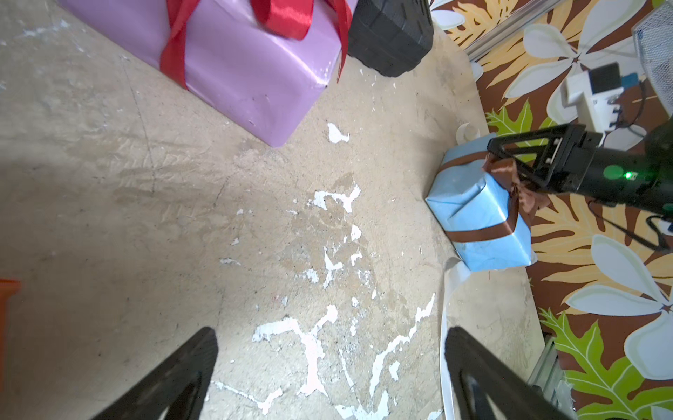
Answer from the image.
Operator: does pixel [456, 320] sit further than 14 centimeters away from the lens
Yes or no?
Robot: yes
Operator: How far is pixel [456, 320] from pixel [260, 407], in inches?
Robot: Best guess: 11 inches.
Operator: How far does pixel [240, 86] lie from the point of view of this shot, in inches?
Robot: I'd estimate 6 inches.
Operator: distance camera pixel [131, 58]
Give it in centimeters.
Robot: Its depth is about 15 centimeters.
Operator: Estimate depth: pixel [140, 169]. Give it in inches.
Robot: Close to 5 inches.
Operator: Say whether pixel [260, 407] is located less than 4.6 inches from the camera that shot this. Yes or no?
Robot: no
